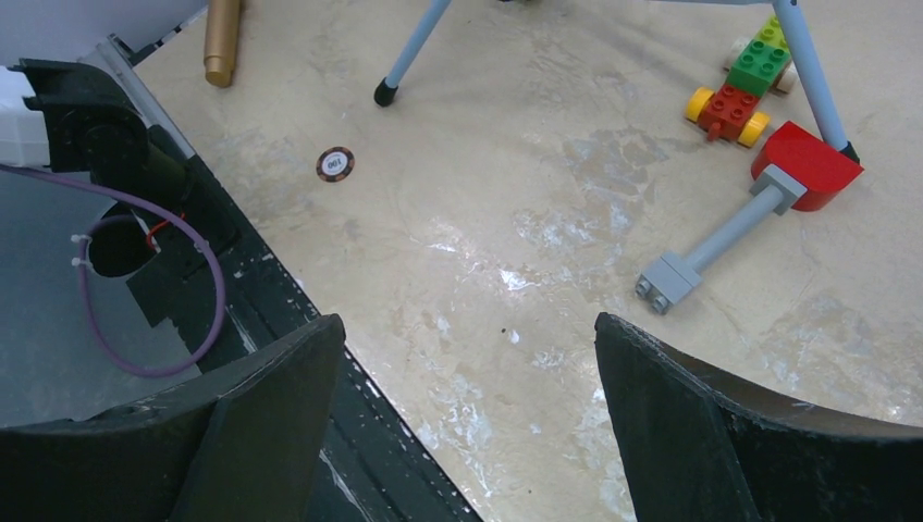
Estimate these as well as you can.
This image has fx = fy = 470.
Operator: Which object lies further away from the lens, the red block at x=822, y=169 or the gold-brown toy microphone at x=222, y=24?
Robot: The gold-brown toy microphone.
Operator: What's the actual width across the small round token at x=337, y=160?
Robot: 0.037 m.
Operator: How far is the small round token at x=337, y=160 from where the picture was taken?
Robot: 0.469 m.
